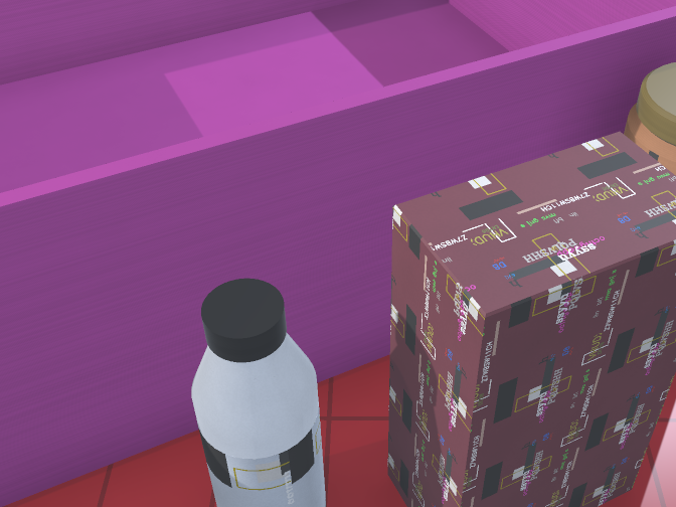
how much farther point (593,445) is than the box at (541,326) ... 3.0 in
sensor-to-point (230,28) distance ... 29.7 in
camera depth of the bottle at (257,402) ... 12.5 in
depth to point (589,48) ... 15.7 in
